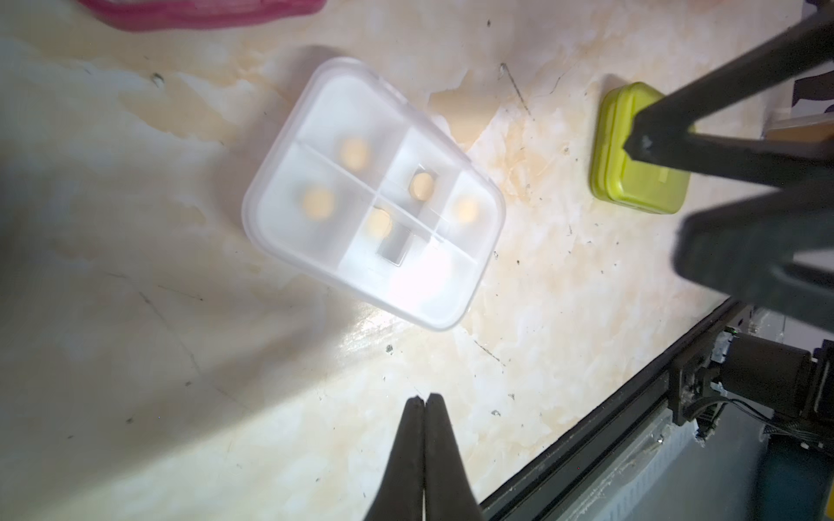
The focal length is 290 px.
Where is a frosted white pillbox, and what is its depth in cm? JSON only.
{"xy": [354, 145], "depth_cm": 11.8}
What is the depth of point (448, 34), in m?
0.14
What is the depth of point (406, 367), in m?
0.14
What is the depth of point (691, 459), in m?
0.34
